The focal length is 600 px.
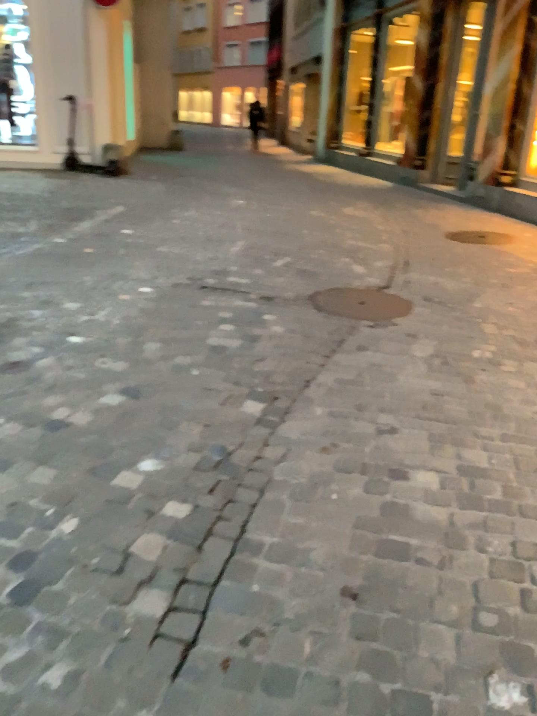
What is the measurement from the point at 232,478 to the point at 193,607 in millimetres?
617

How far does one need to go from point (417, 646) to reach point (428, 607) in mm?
143

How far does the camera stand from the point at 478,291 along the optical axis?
4.61 metres

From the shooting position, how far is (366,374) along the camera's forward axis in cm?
309

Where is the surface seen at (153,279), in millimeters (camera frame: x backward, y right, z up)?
(-4484, -853, 529)

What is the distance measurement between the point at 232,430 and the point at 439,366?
1314mm

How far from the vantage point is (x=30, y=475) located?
212 centimetres

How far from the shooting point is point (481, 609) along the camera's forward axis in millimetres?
1615

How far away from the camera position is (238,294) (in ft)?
14.1

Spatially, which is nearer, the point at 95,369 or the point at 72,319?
the point at 95,369

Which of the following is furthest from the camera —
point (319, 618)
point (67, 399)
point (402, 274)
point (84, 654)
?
point (402, 274)

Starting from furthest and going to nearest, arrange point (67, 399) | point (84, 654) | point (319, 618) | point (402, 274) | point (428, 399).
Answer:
point (402, 274)
point (428, 399)
point (67, 399)
point (319, 618)
point (84, 654)

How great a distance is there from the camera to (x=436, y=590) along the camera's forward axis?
168 centimetres

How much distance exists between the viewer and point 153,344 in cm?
331

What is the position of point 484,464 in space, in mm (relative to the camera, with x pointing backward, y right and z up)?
(-2305, 836, -441)

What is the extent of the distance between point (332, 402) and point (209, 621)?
1371 millimetres

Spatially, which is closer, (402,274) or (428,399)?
(428,399)

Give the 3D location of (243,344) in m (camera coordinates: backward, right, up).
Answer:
(-3.40, -0.14, 0.03)

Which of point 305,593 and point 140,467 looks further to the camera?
point 140,467

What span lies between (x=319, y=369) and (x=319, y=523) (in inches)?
49.7

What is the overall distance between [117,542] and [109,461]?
1.48 feet

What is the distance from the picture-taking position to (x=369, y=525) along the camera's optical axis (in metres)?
1.96

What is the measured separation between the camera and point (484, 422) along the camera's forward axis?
262 cm
